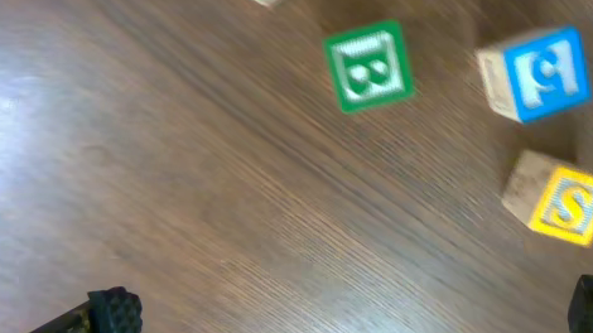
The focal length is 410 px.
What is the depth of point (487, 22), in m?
0.184
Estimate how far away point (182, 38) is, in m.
0.184
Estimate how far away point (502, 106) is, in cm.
17.9
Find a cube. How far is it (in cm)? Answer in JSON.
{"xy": [559, 199], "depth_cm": 17.6}
